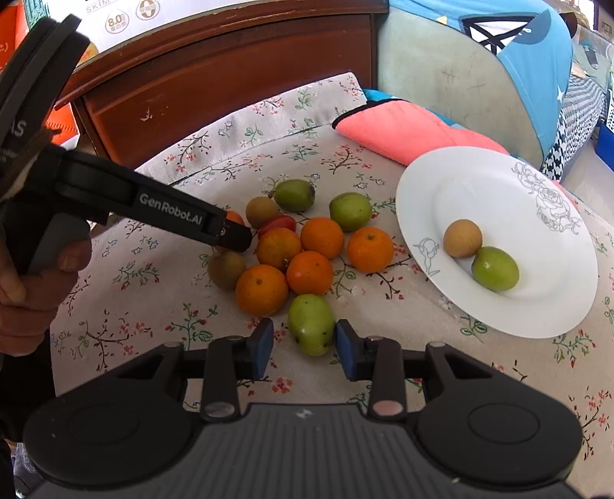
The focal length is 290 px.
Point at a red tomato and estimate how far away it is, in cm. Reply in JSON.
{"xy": [276, 223], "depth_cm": 21.2}
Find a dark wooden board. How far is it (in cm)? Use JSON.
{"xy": [215, 77], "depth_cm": 29.1}
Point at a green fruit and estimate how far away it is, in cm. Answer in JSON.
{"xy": [310, 324], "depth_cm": 15.1}
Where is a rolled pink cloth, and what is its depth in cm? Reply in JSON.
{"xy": [406, 133], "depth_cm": 27.4}
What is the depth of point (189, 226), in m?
0.130
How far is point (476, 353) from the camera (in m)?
0.147
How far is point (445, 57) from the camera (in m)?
0.305
